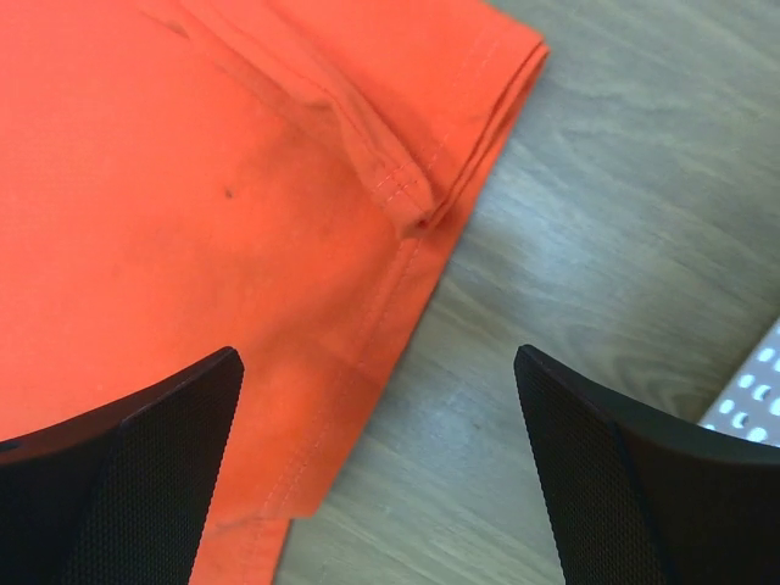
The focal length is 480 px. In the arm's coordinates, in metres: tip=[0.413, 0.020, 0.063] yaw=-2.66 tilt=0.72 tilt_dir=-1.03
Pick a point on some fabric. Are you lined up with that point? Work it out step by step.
Fabric: at (250, 176)
Spot straight below the gripper: (386, 328)
Gap right in the image ≈ -0.051 m
Gap up in the image ≈ 0.060 m
Image right, in the arm's axes = (cos(yaw), sin(yaw)) = (cos(-2.66), sin(-2.66)) = (-0.886, -0.463)
Image up, in the arm's axes = (-sin(yaw), cos(yaw)) = (0.463, -0.886)
Move = gap right * image right + gap up * image up = -0.051 * (-0.886, -0.463) + 0.060 * (0.463, -0.886) = (0.073, -0.030) m
Target = tip + move = (0.413, 0.020) + (0.073, -0.030) = (0.486, -0.010) m
Distance to move = sqrt(0.073^2 + (-0.030)^2) = 0.079 m
Lined up (within 0.02 m)? 0.079 >= 0.02, so no
